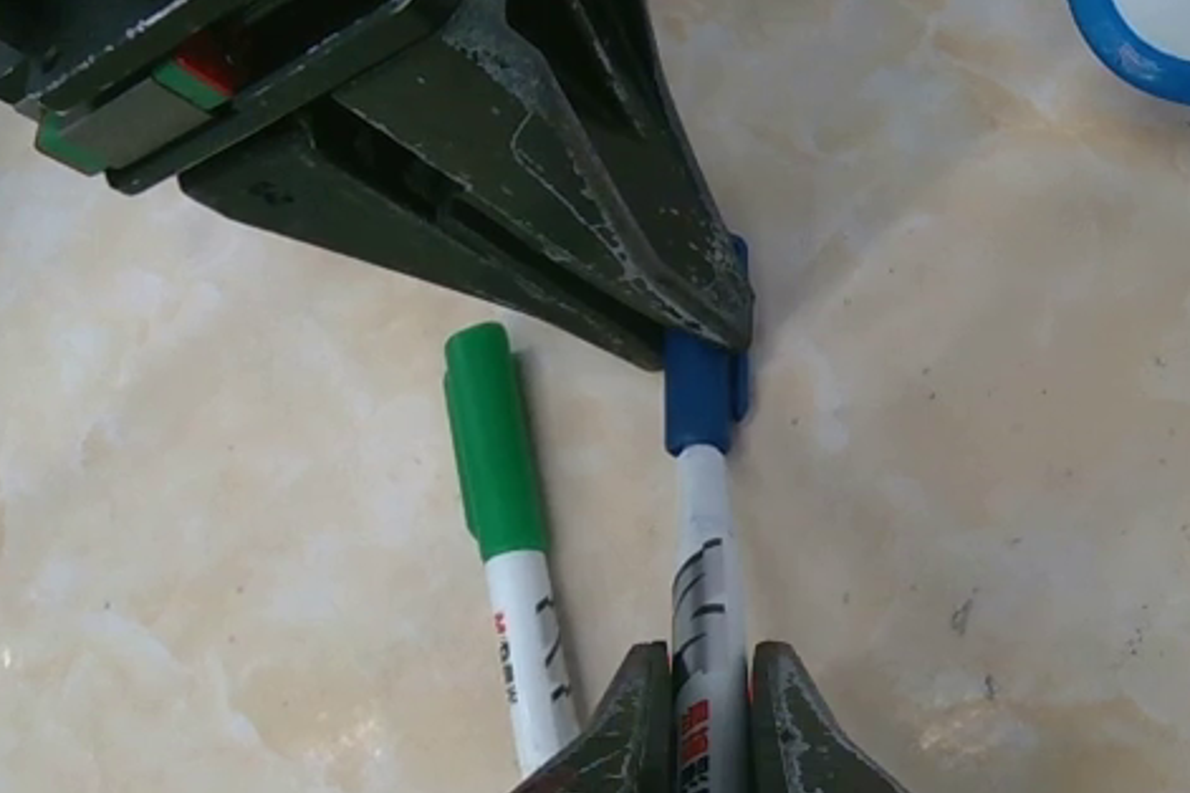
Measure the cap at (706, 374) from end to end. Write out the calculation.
Real size ≈ 1.7 cm
Endpoints: (705, 338), (708, 442)
Size in the image = √((708 - 705)² + (442 - 338)²) = 104 px
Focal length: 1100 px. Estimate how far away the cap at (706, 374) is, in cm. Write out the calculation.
Distance from the camera = focal length × real size / size in the image = 1100 × 1.7 / 104 = 18.0 cm
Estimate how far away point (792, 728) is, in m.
0.11
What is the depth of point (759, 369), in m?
0.19
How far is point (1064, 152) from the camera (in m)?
0.18
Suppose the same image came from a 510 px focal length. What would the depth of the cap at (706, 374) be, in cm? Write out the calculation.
Distance from the camera = focal length × real size / size in the image = 510 × 1.7 / 104 = 8.3 cm
